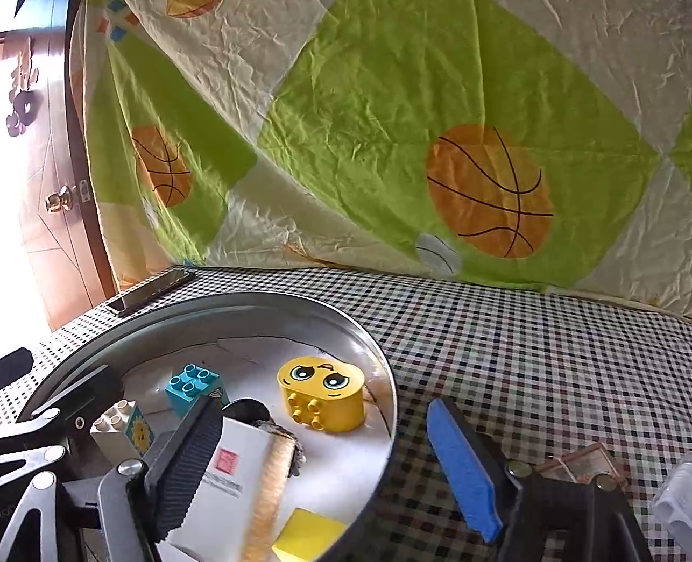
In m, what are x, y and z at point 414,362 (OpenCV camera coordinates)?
(0.062, 0.072, 0.288)

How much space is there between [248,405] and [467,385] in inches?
6.92

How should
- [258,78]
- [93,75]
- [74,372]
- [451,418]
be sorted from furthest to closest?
[93,75] > [258,78] > [74,372] > [451,418]

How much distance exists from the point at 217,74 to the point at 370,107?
24.2cm

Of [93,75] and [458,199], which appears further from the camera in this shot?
[93,75]

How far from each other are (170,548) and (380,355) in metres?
0.170

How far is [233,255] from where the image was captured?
0.524 m

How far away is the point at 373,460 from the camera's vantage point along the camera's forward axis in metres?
0.183

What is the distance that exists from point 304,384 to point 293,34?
0.415 meters

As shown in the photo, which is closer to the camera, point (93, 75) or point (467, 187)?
point (467, 187)

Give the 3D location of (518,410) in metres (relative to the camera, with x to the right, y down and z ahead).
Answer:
(0.136, 0.097, 0.217)

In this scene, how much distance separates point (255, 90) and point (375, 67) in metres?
0.168

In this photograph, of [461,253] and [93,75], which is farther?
[93,75]

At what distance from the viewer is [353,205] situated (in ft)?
1.418

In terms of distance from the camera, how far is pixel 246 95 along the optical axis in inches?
15.65

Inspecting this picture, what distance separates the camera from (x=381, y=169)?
385 mm

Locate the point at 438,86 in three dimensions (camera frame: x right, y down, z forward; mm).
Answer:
(107, -221, 318)

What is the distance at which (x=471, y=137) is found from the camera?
331 millimetres

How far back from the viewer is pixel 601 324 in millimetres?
311

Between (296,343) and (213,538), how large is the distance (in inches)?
7.65

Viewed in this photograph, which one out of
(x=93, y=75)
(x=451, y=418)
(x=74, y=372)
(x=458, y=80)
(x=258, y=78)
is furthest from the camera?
(x=93, y=75)

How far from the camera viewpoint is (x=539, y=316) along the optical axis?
0.338m

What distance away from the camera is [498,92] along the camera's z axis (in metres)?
0.297
